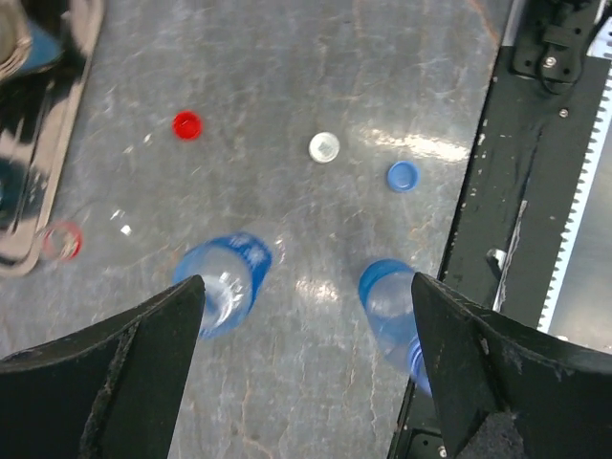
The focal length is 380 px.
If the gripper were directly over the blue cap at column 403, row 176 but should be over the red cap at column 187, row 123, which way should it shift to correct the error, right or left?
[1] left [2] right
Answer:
1
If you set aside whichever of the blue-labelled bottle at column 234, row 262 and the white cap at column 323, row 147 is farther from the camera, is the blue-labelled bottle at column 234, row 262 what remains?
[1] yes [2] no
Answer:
1
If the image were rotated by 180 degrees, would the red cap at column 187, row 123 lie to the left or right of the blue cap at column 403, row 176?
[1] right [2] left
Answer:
1
